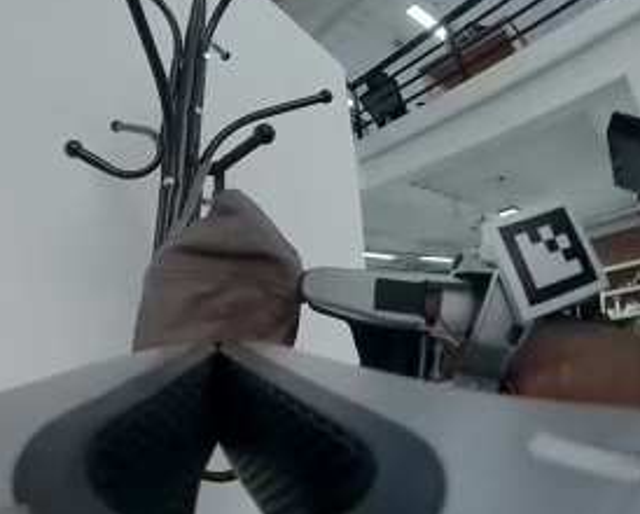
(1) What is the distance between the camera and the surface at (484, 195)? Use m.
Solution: 4.383m
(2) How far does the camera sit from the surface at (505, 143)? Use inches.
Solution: 113.4in
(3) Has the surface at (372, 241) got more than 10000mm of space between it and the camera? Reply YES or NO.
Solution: NO
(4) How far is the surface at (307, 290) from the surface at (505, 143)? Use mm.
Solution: 3181mm
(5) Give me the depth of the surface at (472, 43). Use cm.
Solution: 282.5cm
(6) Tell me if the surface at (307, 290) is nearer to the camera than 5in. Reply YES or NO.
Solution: NO
